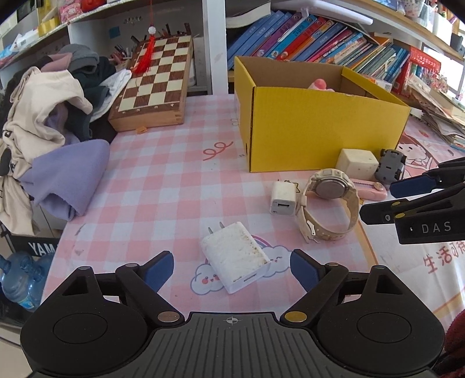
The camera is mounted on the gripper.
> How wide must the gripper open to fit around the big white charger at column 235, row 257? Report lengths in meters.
0.044 m or so.
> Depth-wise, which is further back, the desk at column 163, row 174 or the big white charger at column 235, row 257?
The desk is further.
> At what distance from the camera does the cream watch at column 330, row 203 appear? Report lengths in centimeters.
Approximately 24.9 cm.
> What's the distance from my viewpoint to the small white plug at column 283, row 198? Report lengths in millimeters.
That's 222 mm.
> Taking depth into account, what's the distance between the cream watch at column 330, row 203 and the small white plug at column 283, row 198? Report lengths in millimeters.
I'd say 72 mm.
